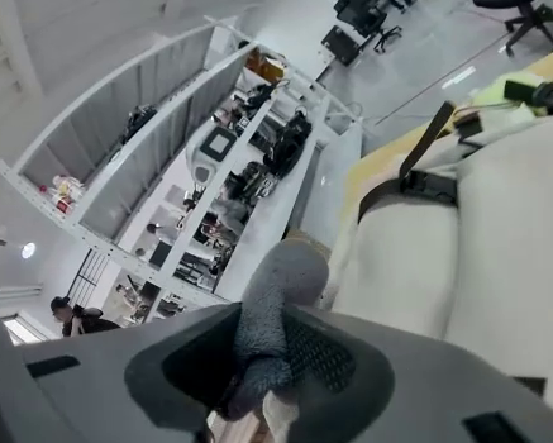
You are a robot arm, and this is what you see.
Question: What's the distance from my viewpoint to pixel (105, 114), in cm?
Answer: Approximately 82 centimeters

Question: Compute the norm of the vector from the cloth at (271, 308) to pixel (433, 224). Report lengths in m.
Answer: Approximately 0.15 meters

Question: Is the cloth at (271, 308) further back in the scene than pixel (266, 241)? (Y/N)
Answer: N

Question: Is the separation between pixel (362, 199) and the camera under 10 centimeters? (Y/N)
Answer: N

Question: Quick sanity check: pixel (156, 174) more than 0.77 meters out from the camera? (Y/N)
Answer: Y

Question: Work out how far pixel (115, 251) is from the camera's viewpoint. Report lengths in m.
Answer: Approximately 0.57 meters

